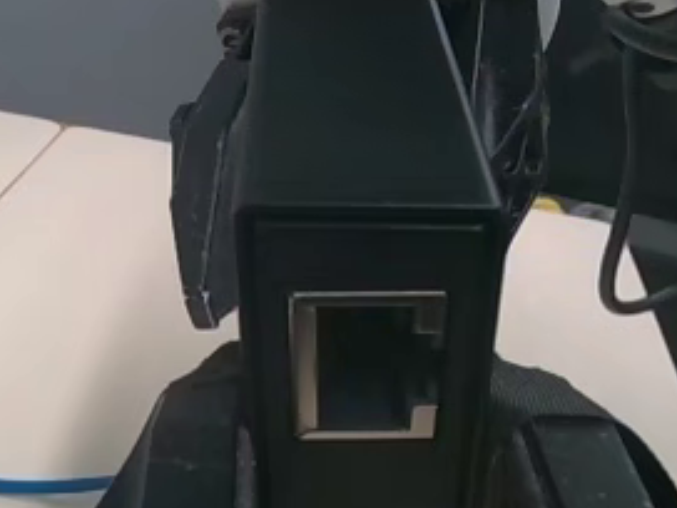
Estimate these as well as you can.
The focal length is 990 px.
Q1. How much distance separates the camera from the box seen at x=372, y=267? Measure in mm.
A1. 75 millimeters

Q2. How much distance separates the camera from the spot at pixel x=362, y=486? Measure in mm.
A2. 83 millimeters

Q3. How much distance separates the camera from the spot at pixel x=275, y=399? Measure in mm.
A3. 79 millimeters

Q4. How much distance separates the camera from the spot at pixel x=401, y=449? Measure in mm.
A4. 82 millimeters

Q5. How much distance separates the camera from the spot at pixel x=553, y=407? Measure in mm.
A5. 81 millimeters

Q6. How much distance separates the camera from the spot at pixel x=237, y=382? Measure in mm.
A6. 87 millimeters

